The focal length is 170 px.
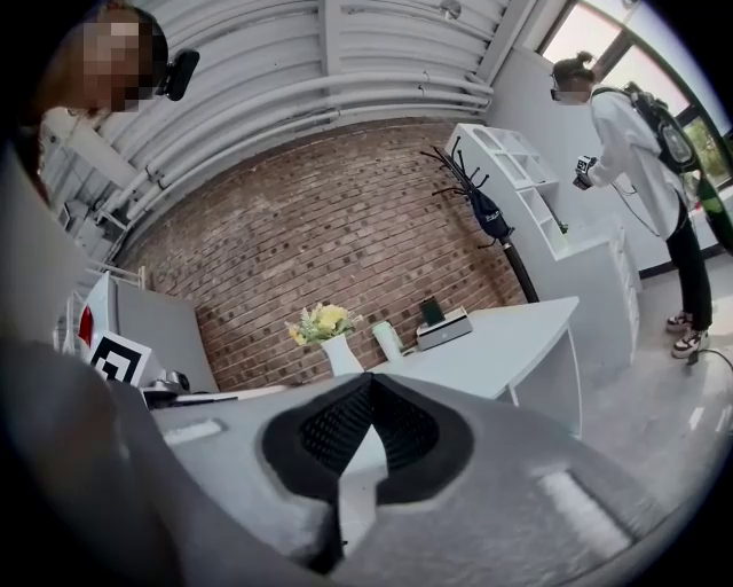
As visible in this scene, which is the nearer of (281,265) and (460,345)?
(460,345)

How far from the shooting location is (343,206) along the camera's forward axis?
3.463ft

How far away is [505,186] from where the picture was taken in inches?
34.79

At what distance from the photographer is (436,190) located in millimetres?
1153

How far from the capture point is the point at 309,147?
1.143m

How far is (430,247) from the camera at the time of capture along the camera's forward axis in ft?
3.469

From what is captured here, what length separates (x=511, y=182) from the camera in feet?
2.755

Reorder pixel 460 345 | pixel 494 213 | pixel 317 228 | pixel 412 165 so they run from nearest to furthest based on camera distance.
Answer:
pixel 460 345, pixel 494 213, pixel 317 228, pixel 412 165

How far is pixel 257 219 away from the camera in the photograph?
3.254 ft

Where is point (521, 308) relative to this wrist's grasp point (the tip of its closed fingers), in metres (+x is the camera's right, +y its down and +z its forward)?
(0.657, 0.031, 0.490)

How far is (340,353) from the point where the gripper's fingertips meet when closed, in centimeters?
42.6

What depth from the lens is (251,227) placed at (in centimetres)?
97.9

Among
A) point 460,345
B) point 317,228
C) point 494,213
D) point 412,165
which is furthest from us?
point 412,165

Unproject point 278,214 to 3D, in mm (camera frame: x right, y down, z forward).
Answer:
(-593, -489, 1009)

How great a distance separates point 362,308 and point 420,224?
675 millimetres

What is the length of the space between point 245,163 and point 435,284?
177.6cm

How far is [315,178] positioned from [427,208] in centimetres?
82.5

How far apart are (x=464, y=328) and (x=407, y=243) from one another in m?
0.609

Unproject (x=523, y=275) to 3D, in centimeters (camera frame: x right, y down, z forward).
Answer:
(89.1, -7.9, 80.1)

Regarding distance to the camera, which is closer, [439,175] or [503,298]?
[503,298]

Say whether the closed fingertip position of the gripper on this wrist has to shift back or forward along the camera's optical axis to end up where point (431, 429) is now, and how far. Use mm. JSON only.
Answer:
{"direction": "back", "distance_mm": 50}

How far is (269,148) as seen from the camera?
1.121m

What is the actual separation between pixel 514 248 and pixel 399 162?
109.8 cm

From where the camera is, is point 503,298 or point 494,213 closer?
point 494,213

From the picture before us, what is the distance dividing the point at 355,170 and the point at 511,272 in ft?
4.565

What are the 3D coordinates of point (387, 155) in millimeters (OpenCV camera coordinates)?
(147, -1075, 1181)

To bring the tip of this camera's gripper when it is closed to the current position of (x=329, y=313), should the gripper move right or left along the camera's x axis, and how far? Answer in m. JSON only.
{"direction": "left", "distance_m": 0.123}
